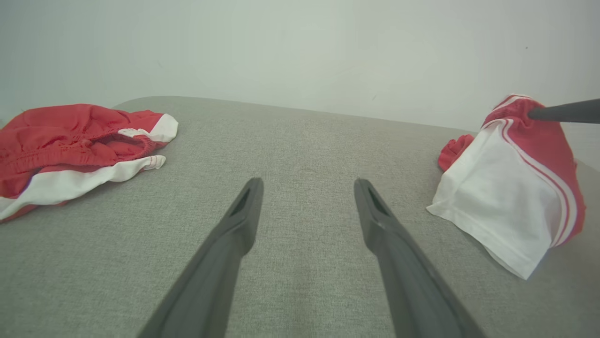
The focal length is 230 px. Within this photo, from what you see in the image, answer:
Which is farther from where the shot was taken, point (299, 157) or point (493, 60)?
point (493, 60)

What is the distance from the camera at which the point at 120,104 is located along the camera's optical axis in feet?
1.522

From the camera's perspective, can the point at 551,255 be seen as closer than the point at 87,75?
Yes

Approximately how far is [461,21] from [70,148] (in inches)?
31.95

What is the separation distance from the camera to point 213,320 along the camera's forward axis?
0.060 metres

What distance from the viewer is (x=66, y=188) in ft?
0.667

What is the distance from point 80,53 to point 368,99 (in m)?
0.804

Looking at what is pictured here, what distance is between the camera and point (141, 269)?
177 mm

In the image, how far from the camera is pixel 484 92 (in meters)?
0.656

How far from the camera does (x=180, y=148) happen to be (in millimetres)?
297

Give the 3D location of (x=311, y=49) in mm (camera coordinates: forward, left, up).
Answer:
(586, -26, 341)

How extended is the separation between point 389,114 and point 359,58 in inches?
7.44

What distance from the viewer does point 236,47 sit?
1.905 feet

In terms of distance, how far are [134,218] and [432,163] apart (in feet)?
1.247

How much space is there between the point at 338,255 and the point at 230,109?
0.339 m

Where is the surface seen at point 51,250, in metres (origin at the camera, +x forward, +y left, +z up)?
(0.177, 0.209, -0.059)

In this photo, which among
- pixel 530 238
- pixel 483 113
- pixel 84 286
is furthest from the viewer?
pixel 483 113

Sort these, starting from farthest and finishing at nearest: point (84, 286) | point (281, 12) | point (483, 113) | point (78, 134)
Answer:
point (483, 113) → point (281, 12) → point (78, 134) → point (84, 286)

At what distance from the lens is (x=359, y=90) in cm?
64.8

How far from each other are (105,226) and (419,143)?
44.2cm

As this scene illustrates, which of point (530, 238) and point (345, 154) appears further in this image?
point (345, 154)

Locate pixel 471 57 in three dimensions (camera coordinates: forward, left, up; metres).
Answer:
(0.601, -0.466, 0.336)

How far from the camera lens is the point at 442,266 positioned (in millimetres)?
209
